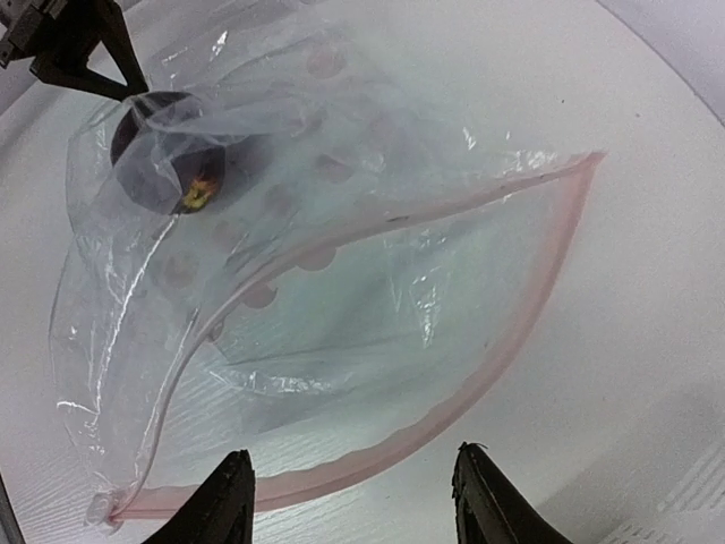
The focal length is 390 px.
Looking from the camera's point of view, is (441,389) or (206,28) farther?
(206,28)

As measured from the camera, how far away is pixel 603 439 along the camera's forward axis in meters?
0.173

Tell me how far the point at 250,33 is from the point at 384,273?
0.252 m

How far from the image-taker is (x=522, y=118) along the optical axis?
0.233 meters

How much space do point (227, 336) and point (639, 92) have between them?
0.351m

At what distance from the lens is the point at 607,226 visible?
206 mm

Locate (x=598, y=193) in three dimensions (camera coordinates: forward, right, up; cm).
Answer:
(21.2, 15.6, 5.1)

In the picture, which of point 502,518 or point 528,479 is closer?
point 502,518

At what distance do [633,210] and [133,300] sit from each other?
339 mm

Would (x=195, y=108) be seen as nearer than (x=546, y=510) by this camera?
No

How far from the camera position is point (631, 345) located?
0.605ft

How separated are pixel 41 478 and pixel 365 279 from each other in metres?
0.303

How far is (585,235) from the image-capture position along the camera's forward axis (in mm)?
206

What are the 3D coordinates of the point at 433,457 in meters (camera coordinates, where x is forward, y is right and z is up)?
(0.186, 0.041, -0.097)

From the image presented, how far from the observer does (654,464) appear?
0.532 feet

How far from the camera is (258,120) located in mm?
261

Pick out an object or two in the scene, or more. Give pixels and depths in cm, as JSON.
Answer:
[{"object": "pink zip strip", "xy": [499, 351], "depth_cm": 19.7}]

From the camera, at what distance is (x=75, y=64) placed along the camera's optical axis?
19.2 cm
